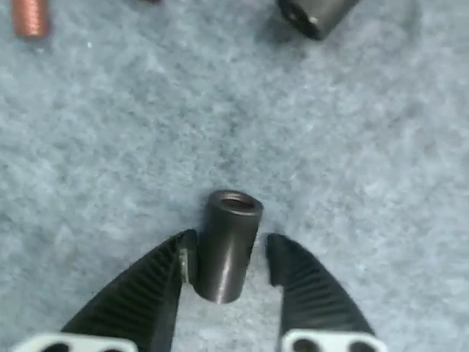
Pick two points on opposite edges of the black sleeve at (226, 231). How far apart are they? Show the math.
Physical size ≈ 3.8 cm
Endpoints: (208, 299), (237, 191)
Size in pixels = √((237 − 208)² + (299 − 191)²) = 112 px
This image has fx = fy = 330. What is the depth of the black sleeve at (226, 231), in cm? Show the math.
Depth = focal length × physical size ÷ size in pixels = 330 × 3.8 ÷ 112 = 11.2 cm
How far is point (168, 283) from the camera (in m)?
0.095
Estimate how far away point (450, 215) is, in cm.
12.3
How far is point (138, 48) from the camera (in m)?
0.100
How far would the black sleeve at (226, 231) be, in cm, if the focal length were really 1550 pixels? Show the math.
Depth = focal length × physical size ÷ size in pixels = 1550 × 3.8 ÷ 112 = 52.6 cm
